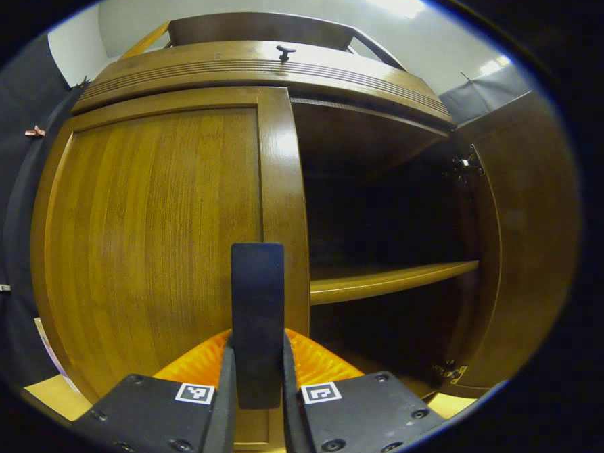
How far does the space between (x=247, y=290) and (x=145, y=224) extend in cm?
10.0

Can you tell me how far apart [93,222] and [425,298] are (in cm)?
49.5

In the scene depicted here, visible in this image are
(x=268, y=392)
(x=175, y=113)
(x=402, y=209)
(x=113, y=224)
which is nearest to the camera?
(x=268, y=392)

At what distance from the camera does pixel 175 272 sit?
133 millimetres

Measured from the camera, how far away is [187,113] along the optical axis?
0.509ft

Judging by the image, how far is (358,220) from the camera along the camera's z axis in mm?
577

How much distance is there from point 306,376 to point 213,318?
0.291 feet

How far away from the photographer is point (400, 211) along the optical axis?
1.443 feet

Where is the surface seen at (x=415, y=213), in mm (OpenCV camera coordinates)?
(229, -29, 391)

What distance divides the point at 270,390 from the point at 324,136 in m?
0.344

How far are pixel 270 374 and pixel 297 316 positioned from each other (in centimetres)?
5.4

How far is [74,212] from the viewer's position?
11.0 centimetres

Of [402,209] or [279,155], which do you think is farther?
[402,209]

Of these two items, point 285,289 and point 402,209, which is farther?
point 402,209

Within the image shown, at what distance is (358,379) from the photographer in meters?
0.068

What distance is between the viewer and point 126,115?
13.6 centimetres

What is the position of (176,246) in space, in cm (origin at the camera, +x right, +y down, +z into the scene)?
(-9.0, 1.7, 13.7)

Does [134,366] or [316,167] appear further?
[316,167]

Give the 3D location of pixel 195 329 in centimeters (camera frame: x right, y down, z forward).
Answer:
(-7.5, 8.8, 12.9)

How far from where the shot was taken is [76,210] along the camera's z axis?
110mm

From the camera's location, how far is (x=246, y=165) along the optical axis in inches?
6.33

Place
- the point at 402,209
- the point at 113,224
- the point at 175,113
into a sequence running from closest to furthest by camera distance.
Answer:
the point at 113,224, the point at 175,113, the point at 402,209

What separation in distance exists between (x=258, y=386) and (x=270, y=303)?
2.59 inches
